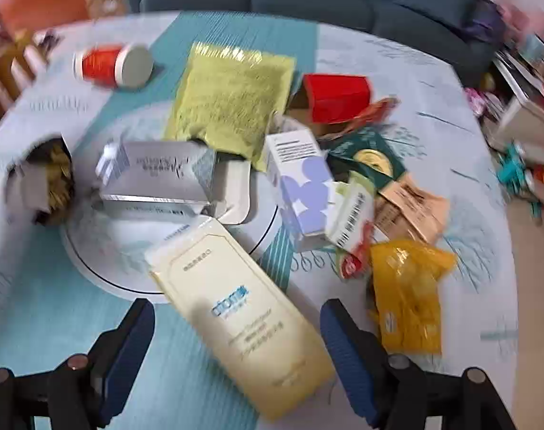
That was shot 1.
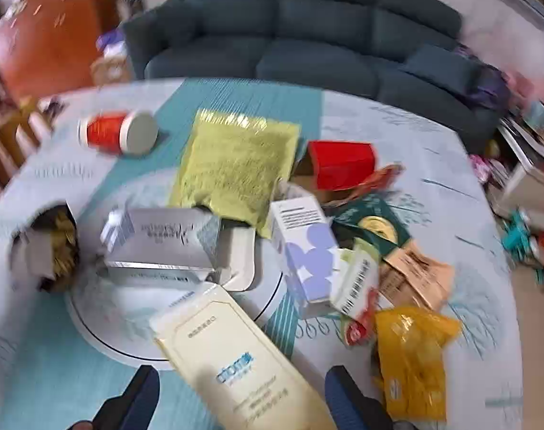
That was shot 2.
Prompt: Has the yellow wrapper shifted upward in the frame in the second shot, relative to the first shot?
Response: No

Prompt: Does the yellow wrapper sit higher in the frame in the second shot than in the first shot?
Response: No

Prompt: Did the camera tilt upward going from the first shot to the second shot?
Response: Yes

